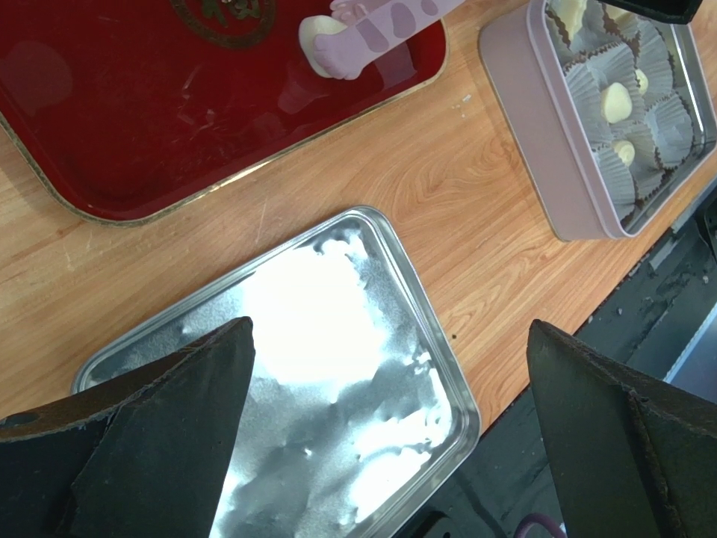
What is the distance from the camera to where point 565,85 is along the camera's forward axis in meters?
0.308

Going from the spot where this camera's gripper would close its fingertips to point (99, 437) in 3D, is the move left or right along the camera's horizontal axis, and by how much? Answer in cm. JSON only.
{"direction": "left", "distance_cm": 4.8}

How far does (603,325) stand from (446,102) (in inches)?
9.44

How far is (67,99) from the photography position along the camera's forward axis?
0.223m

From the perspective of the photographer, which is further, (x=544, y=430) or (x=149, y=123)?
(x=149, y=123)

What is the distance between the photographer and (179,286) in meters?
0.247

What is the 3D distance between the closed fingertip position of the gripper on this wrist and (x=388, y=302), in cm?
15.5

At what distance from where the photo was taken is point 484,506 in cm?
34.0

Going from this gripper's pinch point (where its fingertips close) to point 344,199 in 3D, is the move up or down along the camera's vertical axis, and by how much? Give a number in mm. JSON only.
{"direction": "up", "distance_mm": 62}

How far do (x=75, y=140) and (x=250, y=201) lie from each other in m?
0.082

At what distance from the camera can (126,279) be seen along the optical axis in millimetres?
235

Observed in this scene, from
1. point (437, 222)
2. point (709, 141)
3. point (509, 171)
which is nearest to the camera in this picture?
point (437, 222)

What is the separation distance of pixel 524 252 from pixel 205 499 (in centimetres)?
30.8

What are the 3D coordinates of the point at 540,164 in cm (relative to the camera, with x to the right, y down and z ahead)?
(13.7, -7.9, 35.7)

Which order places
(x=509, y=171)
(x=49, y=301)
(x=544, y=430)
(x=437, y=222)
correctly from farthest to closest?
(x=509, y=171), (x=437, y=222), (x=49, y=301), (x=544, y=430)

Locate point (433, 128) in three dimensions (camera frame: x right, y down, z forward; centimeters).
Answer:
(5.1, -9.5, 32.4)

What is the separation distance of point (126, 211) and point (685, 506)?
0.765ft

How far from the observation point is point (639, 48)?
0.389 meters

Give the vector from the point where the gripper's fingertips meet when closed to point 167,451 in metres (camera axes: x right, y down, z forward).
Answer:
(-0.046, 0.014, -0.054)

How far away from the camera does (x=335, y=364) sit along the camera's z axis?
0.286 m

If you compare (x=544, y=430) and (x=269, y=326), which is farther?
(x=269, y=326)

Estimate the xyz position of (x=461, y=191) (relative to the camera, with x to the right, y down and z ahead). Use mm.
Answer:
(72, -54, 336)

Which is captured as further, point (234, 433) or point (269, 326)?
point (269, 326)

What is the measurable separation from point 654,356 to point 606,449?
0.429 m

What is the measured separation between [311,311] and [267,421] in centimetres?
6.3

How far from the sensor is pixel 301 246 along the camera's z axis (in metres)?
0.275

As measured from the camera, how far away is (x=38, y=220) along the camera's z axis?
0.720ft
